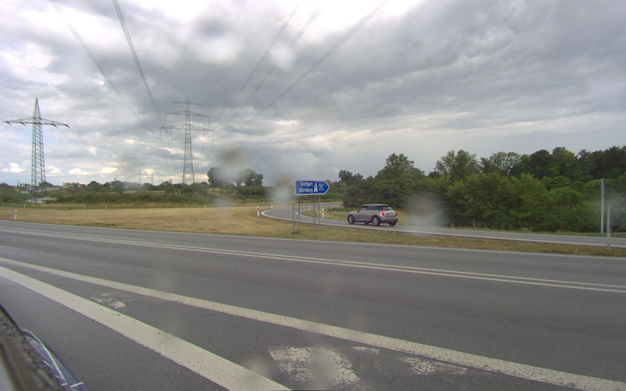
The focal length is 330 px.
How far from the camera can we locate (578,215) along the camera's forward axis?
2886cm

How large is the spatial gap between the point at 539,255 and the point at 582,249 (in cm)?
206

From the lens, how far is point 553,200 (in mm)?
31361

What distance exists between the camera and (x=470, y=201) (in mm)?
32856

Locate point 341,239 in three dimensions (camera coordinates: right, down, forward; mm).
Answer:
(1350, 1770, 13138)

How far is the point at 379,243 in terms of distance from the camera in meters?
12.2

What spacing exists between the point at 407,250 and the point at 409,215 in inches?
452

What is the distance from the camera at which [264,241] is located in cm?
1267

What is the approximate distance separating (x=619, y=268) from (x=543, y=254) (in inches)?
72.6

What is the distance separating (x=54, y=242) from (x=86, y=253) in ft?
15.2

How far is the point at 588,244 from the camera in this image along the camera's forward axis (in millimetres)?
10743

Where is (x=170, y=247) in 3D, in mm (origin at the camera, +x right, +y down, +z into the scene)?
(-4488, 1699, 10621)

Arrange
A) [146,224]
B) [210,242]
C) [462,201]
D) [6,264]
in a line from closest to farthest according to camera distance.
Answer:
[6,264] → [210,242] → [146,224] → [462,201]

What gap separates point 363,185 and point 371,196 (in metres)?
4.99

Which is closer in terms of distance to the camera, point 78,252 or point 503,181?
point 78,252

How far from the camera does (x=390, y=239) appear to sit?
13.6 meters

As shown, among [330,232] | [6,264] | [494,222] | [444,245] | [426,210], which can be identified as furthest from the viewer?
[426,210]

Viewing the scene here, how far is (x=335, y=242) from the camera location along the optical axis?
12.1 metres

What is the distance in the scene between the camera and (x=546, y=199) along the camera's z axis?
3140 cm

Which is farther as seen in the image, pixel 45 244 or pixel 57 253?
pixel 45 244

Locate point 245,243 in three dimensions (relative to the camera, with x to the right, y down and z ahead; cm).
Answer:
(-223, 173, 1166)

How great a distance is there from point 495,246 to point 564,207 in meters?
29.0

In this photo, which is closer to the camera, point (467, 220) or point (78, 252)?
point (78, 252)
